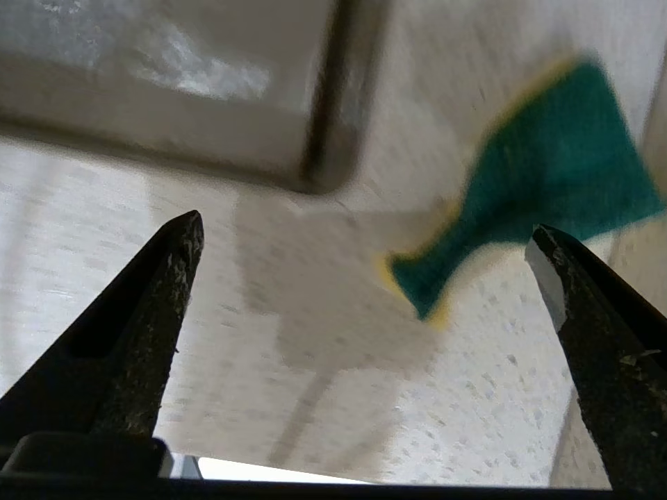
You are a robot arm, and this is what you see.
| viewer distance to the spot at pixel <421, 230> (centimetres) | 17 |
| distance from camera to the spot at pixel <326, 91> (centimetres) | 17 |
| the spot at pixel <391, 330> depth estimate (centimetres) | 17 |
| estimated 3D distance, the spot at pixel <352, 158> to the spot at pixel <638, 169> (centimetres) | 10 |
| the spot at pixel <239, 430> depth (from camera) (centimetres) | 17 |
